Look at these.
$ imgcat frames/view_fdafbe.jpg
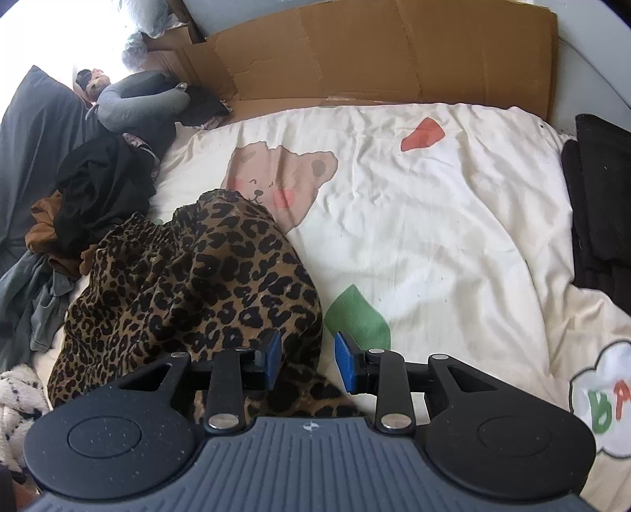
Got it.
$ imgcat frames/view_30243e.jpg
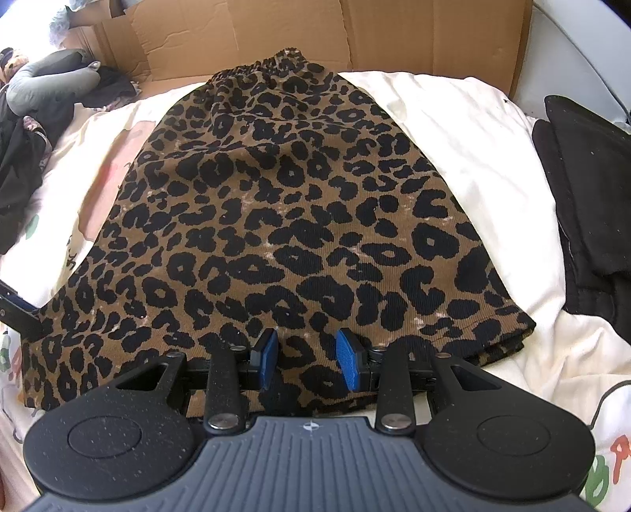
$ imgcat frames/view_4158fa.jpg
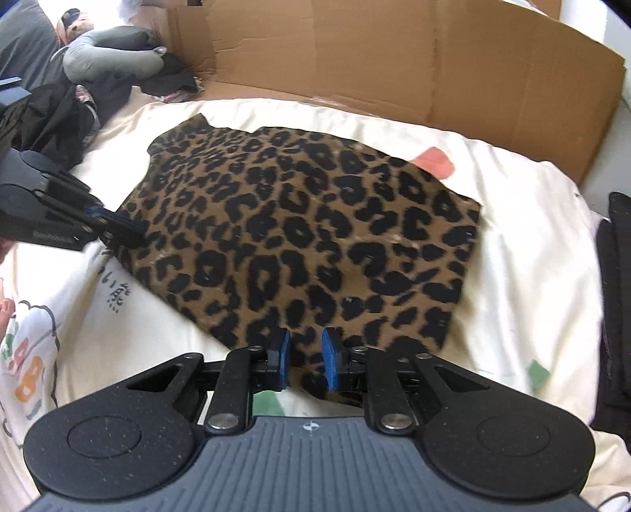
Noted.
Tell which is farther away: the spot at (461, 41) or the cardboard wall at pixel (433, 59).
the cardboard wall at pixel (433, 59)
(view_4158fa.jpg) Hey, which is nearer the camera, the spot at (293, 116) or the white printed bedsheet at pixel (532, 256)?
The white printed bedsheet at pixel (532, 256) is closest.
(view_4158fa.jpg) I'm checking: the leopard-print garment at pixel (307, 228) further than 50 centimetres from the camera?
no
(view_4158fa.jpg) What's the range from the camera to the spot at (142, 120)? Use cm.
40.4 centimetres, roughly.
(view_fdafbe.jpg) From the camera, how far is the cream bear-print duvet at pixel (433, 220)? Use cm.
Close to 29.2 centimetres.
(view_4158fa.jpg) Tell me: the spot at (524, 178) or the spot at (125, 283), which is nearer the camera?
The spot at (125, 283).
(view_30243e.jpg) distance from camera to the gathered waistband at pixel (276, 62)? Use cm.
I'd say 29.6 centimetres.
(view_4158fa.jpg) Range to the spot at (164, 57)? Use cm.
Approximately 50.6 centimetres.
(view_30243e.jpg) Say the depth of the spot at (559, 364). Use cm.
That's 12.8 centimetres.
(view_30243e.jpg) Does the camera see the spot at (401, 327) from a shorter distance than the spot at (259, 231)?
yes
